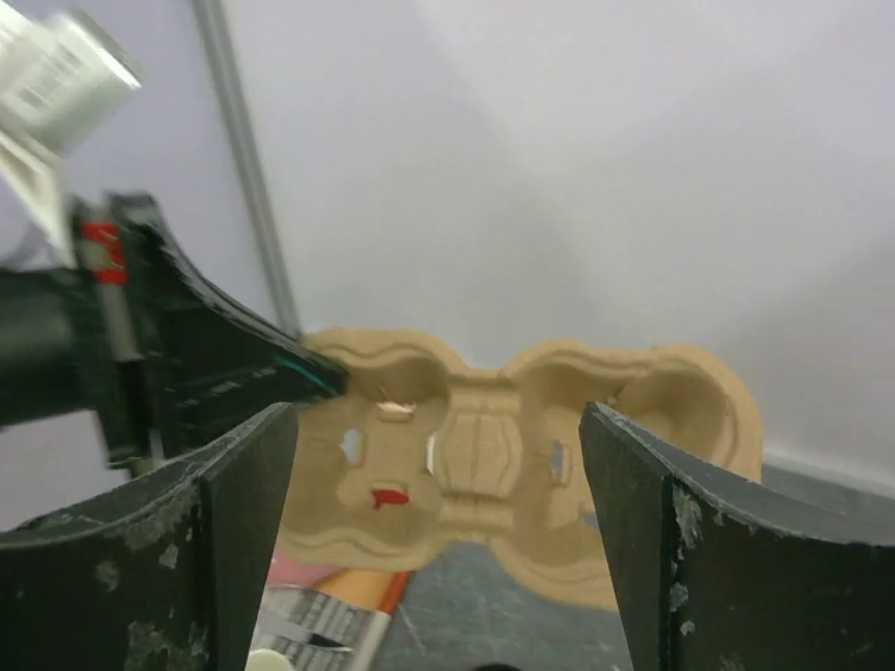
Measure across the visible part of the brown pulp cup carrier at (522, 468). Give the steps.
Real size ≈ 8.9 cm
Edge pixels: (516, 578), (529, 349)
Size in the image = √((529 − 516)² + (578 − 349)²) = 229 px
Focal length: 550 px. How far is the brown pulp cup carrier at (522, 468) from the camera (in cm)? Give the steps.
Depth = focal length × real size ÷ size in the image = 550 × 8.9 ÷ 229 = 21.4 cm
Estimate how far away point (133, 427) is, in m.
0.20
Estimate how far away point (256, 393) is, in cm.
24.1
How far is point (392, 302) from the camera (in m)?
0.92
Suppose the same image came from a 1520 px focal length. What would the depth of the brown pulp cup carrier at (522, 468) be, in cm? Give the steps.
Depth = focal length × real size ÷ size in the image = 1520 × 8.9 ÷ 229 = 59.1 cm
